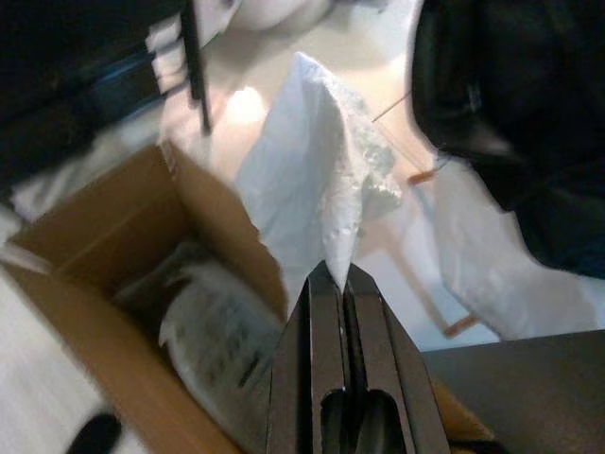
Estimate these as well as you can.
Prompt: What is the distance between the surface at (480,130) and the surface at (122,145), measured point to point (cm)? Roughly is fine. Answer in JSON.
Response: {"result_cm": 73}

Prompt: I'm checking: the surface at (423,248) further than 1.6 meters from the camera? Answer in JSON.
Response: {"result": false}

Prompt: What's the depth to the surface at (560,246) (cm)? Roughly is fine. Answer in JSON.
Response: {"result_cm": 38}

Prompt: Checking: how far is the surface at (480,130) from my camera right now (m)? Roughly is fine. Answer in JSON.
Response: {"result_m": 0.42}

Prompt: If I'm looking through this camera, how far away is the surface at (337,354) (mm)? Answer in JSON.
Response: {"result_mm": 70}

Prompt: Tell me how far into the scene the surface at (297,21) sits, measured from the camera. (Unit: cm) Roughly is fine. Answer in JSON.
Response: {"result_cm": 92}

